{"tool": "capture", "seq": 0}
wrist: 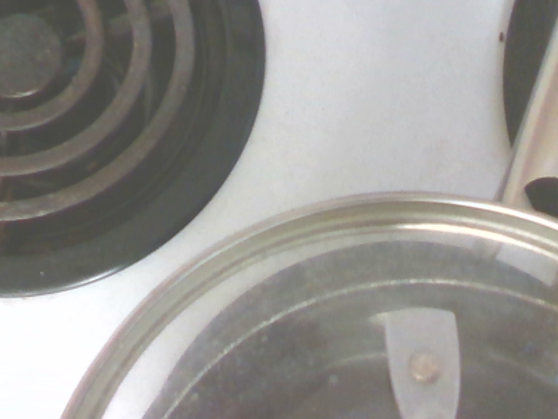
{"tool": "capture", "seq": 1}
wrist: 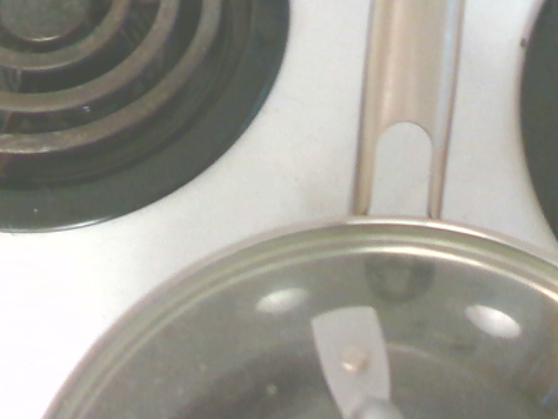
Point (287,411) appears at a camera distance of 26.2cm.
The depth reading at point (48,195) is 30.5cm.
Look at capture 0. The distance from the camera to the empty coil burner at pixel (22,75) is 32.6cm.
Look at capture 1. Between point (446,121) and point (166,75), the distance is 10.7cm.
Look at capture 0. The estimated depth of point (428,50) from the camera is 32.9cm.
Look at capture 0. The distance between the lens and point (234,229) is 31.4cm.
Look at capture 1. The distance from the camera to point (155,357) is 24.6cm.
